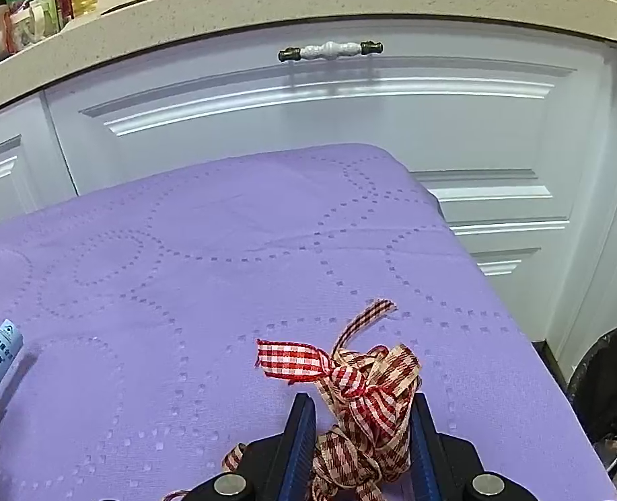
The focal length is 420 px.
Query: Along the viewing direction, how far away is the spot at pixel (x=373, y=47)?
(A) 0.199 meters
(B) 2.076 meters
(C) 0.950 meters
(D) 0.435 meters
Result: (D)
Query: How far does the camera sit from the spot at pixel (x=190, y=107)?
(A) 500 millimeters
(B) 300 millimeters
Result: (A)
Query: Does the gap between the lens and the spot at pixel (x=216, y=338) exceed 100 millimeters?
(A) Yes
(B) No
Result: (A)
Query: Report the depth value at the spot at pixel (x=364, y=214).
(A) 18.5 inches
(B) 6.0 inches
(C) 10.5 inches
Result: (C)
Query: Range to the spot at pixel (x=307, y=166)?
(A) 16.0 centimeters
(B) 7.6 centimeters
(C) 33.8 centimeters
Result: (C)
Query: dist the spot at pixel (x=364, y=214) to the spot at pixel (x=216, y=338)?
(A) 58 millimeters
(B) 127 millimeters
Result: (B)
